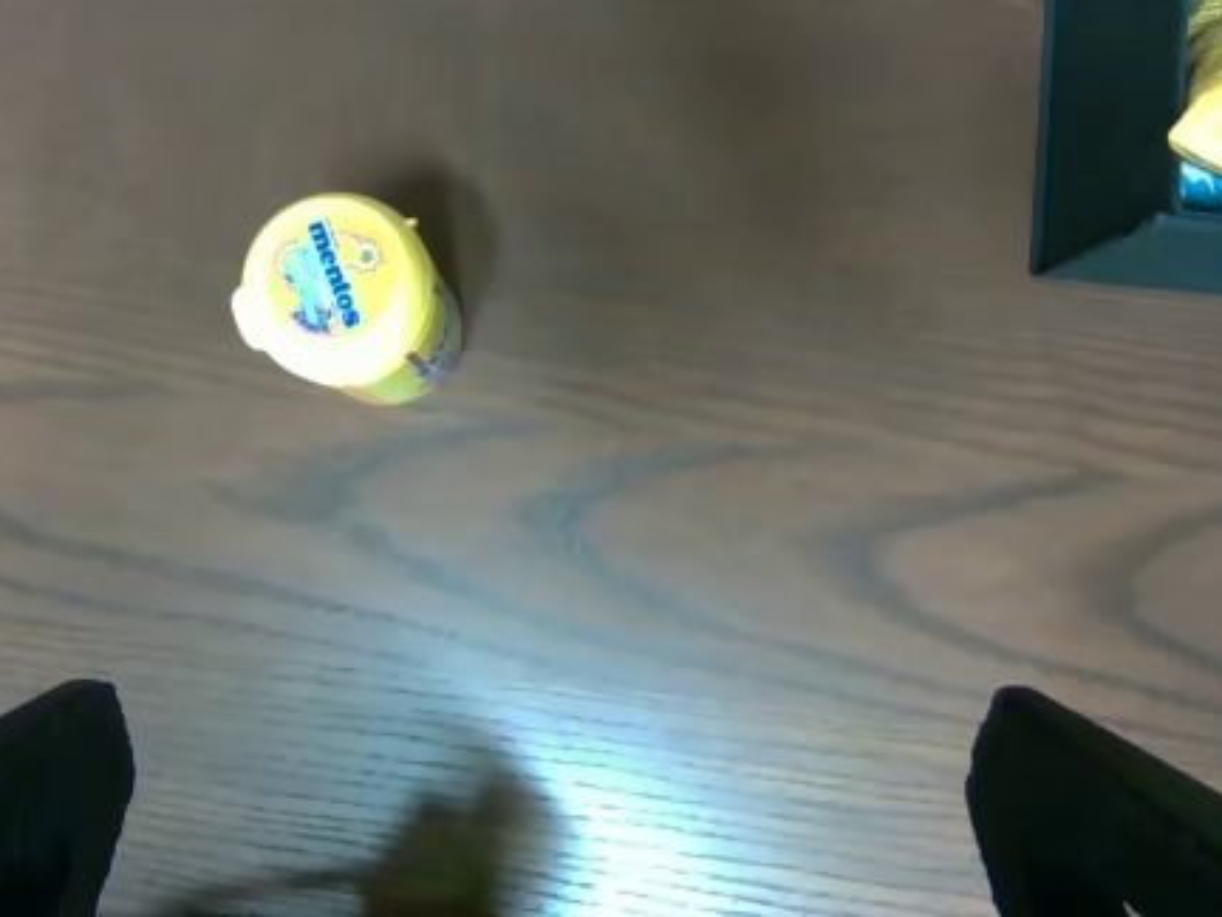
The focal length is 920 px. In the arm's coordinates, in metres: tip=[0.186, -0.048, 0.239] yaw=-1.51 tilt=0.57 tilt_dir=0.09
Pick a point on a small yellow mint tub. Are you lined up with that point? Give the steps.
Small yellow mint tub: at (343, 298)
Where the gripper would land: (552, 575)
Gap right in the picture ≈ -0.059 m
Gap up in the picture ≈ 0.083 m
Picture right, in the arm's axes = (cos(yaw), sin(yaw)) = (cos(-1.51), sin(-1.51)) = (0.061, -0.998)
Picture up, in the arm's axes = (-sin(yaw), cos(yaw)) = (0.998, 0.061)
Move = gap right * picture right + gap up * picture up = -0.059 * (0.061, -0.998) + 0.083 * (0.998, 0.061) = (0.079, 0.064) m
Target = tip + move = (0.186, -0.048) + (0.079, 0.064) = (0.265, 0.016) m
Length of the move = sqrt(0.079^2 + 0.064^2) = 0.102 m
Lined up (within 0.02 m)? 0.102 >= 0.02, so no
